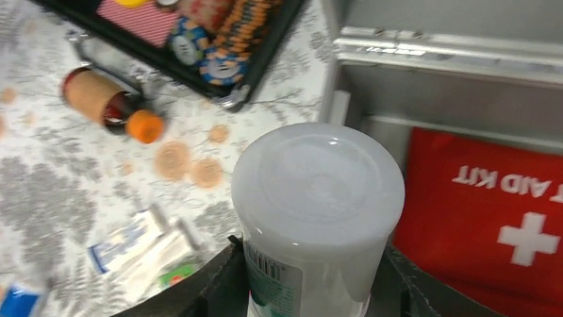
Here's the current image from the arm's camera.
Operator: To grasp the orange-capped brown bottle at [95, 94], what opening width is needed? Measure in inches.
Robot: roughly 1.5 in
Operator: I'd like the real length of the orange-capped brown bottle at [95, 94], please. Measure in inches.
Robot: 4.1 in end to end.
